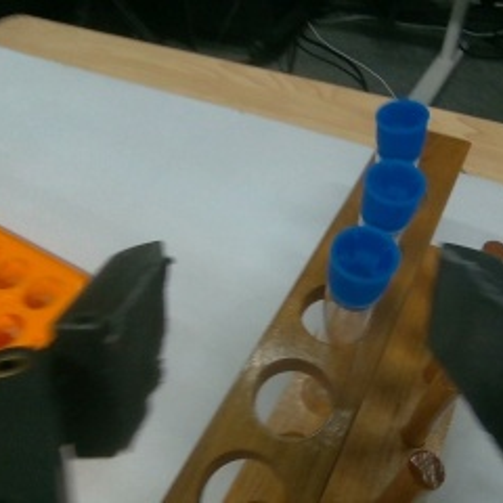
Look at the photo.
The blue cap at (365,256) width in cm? ~1.4 centimeters.
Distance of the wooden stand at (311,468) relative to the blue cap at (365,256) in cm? ~5.5 centimeters.
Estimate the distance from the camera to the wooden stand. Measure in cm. ~11.5 centimeters.
